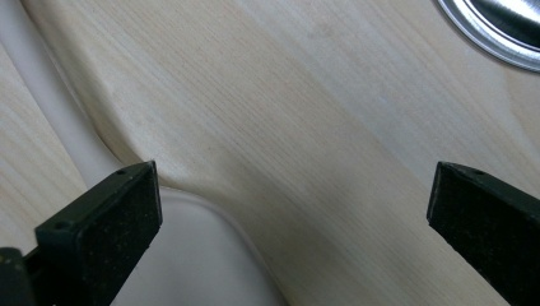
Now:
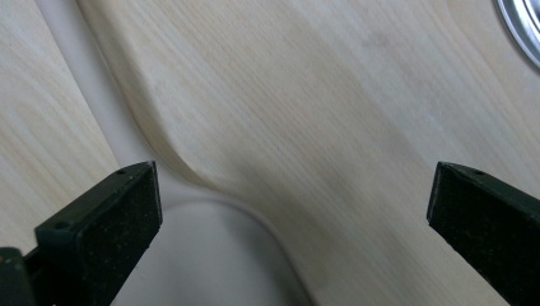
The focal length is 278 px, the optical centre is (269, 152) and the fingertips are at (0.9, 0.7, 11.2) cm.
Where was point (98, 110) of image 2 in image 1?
[59, 121]
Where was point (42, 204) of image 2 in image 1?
[8, 219]
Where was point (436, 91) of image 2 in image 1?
[384, 74]
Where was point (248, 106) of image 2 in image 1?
[205, 104]
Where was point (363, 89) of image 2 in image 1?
[313, 79]
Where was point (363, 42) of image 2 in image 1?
[309, 34]
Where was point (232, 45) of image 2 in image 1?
[184, 48]
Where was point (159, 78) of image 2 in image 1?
[117, 85]
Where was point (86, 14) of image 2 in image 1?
[42, 30]
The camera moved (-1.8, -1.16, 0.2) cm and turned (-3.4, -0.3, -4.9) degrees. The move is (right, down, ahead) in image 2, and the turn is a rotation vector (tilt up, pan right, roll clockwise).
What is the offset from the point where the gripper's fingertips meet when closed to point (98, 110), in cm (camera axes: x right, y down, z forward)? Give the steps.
In image 1: (59, 121)
Lens distortion: small
Corrected for the turn = (59, 121) rotated by (3.4, 0.3, 4.9) degrees = (63, 86)
Disparity in x = 63 - 98 = -35 px
Pixels from centre = 63 - 269 = -206 px
Depth = (focal length · move right - pixels from centre · move ahead) / disparity = (278 · (-1.8) - (-206) · 0.2) / (-35) = (-500.4 - (-41.2)) / (-35) = -459.2 / (-35) = 13.1 cm
Right of the camera = (x - centre x) · depth / focal length = (98 - 269) · 13.1 / 278 = -8.1 cm
Down from the camera = (y - centre y) · depth / focal length = (110 - 152) · 13.1 / 278 = -2.0 cm
From the fingertips = (right, down, depth) - fingertips = (-8.1, -2.0, 13.1) - (0.9, 0.7, 11.2) = (-9.0, -2.7, 1.9) cm
Between the fingers? no
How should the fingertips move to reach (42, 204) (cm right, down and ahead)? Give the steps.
In image 1: (8, 219)
Lens distortion: small
Corrected for the turn = (8, 219) rotated by (3.4, 0.3, 4.9) degrees = (9, 179)
Disparity in x = 9 - 42 = -33 px
Pixels from centre = 9 - 269 = -260 px
Depth = (focal length · move right - pixels from centre · move ahead) / disparity = (278 · (-1.8) - (-260) · 0.2) / (-33) = (-500.4 - (-52)) / (-33) = -448.4 / (-33) = 13.6 cm
Right of the camera = (x - centre x) · depth / focal length = (42 - 269) · 13.6 / 278 = -11.1 cm
Down from the camera = (y - centre y) · depth / focal length = (204 - 152) · 13.6 / 278 = 2.5 cm
From the fingertips = (right, down, depth) - fingertips = (-11.1, 2.5, 13.6) - (0.9, 0.7, 11.2) = (-12.0, 1.8, 2.4) cm
Between the fingers? no
